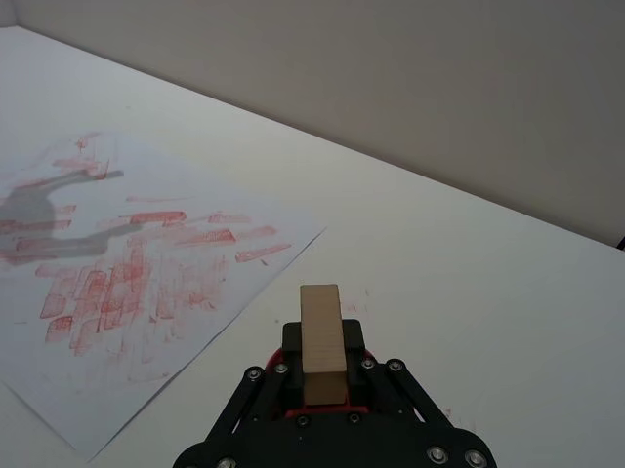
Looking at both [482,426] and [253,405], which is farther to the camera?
[482,426]

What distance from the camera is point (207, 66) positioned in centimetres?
48.8

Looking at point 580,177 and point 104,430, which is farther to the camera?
point 580,177

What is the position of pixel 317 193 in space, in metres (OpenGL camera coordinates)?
(0.003, 0.036, -0.344)

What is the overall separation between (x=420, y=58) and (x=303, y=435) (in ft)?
1.13

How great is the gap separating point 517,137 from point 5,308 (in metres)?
0.41

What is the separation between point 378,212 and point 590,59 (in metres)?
0.20

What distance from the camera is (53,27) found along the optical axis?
2.087 ft

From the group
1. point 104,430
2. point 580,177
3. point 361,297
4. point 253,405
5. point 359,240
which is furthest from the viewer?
point 580,177

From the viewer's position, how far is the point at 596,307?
0.872 ft

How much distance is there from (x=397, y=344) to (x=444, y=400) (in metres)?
0.04

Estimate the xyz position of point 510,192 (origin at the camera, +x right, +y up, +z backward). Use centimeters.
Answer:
(18.5, 3.9, -36.1)

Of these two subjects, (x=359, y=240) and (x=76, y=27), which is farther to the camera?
(x=76, y=27)

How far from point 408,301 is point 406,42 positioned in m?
0.24

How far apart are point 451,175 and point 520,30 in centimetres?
13.4

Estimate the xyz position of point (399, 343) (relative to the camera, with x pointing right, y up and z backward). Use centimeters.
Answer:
(5.2, -6.7, -23.3)

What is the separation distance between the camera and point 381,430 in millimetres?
104

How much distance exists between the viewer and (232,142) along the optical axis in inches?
15.98

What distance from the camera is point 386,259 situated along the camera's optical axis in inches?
11.30

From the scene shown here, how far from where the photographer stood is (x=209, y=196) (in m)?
0.33

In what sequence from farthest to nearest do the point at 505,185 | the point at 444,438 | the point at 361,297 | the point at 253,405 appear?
the point at 505,185 > the point at 361,297 > the point at 253,405 > the point at 444,438

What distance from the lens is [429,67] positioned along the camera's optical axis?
1.147 ft

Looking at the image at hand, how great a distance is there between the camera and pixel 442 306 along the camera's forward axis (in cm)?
25.7
